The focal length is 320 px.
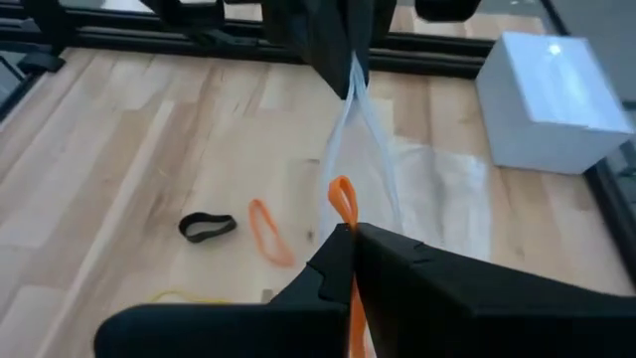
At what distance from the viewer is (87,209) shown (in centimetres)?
34.2

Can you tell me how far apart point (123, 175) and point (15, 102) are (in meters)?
0.210

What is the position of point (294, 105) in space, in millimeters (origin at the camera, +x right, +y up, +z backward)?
(-34, 101, -437)

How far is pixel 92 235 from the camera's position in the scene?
32.7 centimetres

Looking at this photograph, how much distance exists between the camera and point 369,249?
86 mm

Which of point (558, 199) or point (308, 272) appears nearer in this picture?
point (308, 272)

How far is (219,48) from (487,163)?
404 millimetres

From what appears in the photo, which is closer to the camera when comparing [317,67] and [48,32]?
[317,67]

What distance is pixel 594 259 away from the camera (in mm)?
330

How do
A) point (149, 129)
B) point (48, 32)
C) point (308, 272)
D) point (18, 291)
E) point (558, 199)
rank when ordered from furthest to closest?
point (48, 32)
point (149, 129)
point (558, 199)
point (18, 291)
point (308, 272)

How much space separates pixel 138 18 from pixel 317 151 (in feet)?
1.226

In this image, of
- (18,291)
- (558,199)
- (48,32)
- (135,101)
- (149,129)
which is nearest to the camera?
(18,291)

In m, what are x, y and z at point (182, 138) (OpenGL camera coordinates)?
(-0.171, 0.052, -0.399)

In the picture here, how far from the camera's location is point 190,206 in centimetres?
34.9

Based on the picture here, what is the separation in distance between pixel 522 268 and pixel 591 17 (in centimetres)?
238.9

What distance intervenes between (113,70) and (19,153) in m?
0.166

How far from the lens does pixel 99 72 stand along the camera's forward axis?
462 mm

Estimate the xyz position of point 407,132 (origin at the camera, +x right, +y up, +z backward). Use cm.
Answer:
(11.4, 6.2, -41.6)

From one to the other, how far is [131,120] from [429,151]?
382mm

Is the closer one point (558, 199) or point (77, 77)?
point (558, 199)

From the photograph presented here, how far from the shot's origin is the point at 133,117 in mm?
416

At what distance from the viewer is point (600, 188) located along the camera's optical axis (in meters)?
0.363

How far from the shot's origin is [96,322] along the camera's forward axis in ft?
0.928
